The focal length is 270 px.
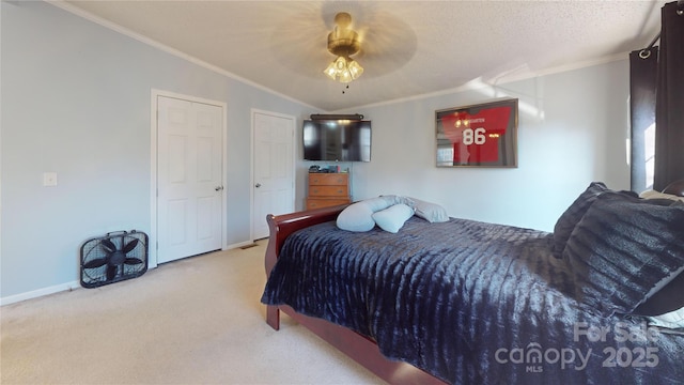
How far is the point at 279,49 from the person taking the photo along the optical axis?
2947 millimetres

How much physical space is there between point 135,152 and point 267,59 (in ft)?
6.04

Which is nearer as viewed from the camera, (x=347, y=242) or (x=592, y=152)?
(x=347, y=242)

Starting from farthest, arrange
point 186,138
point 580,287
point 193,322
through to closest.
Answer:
1. point 186,138
2. point 193,322
3. point 580,287

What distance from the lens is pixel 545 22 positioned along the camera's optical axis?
2123 millimetres

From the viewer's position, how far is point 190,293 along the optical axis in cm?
252

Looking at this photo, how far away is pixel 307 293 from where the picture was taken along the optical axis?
166 centimetres

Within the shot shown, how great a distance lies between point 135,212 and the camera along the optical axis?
9.95 feet

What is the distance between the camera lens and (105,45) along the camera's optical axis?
275 centimetres

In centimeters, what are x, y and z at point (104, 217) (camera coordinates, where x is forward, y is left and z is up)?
(282, 251, -26)

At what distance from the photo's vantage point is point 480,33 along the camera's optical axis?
2.33 m

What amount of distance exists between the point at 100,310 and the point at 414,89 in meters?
4.14

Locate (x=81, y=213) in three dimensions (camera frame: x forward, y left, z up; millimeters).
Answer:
(2682, 2605, -209)

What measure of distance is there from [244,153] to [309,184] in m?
1.18

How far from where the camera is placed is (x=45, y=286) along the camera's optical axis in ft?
8.16

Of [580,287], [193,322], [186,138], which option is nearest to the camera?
[580,287]

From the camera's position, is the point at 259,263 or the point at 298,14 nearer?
the point at 298,14

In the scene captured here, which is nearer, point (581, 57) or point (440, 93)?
point (581, 57)

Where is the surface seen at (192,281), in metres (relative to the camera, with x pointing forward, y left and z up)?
(2.79, 1.55, -0.93)

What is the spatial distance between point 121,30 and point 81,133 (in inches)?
45.8

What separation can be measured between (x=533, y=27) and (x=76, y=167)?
14.2 ft

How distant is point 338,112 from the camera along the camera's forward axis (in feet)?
16.8

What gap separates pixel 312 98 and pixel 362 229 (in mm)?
3262
